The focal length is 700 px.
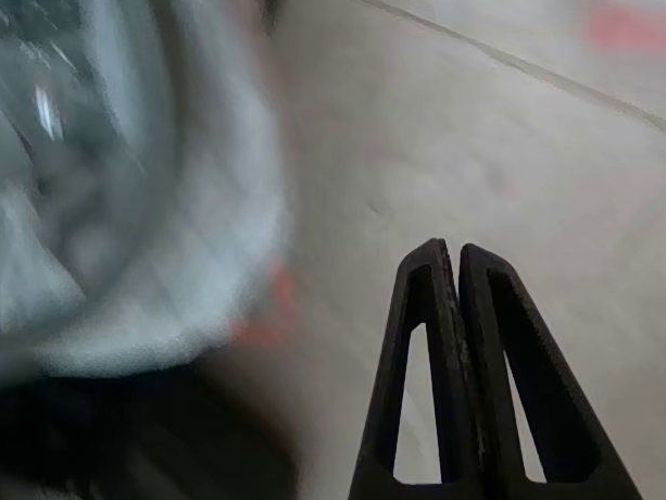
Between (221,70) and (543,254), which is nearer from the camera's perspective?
(221,70)

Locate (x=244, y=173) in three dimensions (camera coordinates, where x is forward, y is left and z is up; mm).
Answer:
(305, 36, 32)

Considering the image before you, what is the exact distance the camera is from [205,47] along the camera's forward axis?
10.37 inches

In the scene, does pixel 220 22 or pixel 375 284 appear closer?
pixel 220 22

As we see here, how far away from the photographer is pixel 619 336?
0.572 m

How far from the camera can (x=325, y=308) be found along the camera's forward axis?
2.034 feet

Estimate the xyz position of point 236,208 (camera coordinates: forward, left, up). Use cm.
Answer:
(31.3, 4.1, 1.8)

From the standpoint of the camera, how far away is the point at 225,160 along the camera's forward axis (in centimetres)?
29.4

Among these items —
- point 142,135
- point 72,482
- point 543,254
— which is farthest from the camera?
point 543,254

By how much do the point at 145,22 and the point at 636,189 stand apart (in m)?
0.402

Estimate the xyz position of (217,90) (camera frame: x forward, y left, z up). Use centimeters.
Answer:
(27.4, 4.3, 6.0)

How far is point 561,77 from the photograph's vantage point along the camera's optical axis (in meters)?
0.484

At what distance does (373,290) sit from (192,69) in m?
0.364

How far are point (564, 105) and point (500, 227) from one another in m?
0.108

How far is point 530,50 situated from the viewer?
1.568ft

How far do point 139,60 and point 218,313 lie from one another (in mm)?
133

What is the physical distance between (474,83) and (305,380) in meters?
0.316

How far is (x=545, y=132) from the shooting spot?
0.504 m

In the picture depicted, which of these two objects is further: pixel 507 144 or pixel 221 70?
pixel 507 144

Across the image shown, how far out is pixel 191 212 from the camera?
0.303m

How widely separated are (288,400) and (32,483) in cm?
29.0

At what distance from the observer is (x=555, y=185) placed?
1.716ft

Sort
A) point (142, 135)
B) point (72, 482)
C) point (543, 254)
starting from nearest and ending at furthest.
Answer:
point (142, 135) < point (72, 482) < point (543, 254)
